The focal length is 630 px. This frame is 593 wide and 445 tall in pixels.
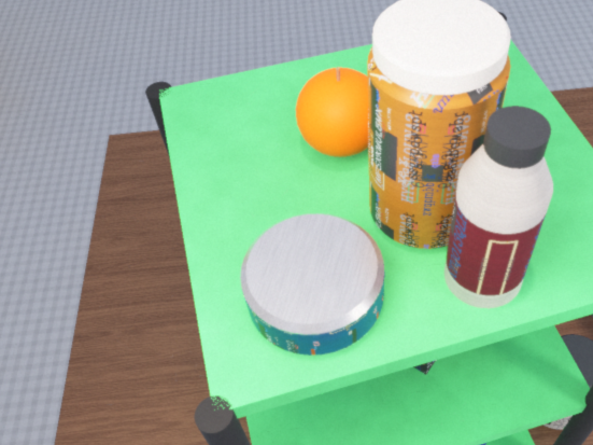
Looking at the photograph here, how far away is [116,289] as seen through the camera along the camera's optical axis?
0.934 metres

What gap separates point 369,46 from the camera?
1.793 feet

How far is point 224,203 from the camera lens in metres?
0.452

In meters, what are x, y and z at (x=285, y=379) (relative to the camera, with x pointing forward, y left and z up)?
(0.365, 0.006, -0.090)

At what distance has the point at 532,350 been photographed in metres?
0.575

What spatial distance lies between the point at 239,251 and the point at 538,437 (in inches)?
20.19

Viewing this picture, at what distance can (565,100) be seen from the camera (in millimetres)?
1086

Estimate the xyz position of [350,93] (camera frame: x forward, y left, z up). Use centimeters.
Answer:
(42.6, -3.6, 8.7)

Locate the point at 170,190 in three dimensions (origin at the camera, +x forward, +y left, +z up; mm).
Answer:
(1044, 203, 52)

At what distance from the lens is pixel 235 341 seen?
0.384 metres

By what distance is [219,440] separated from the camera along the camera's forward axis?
1.179 feet

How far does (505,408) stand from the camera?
54.4 centimetres

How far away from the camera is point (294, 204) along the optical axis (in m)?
0.445
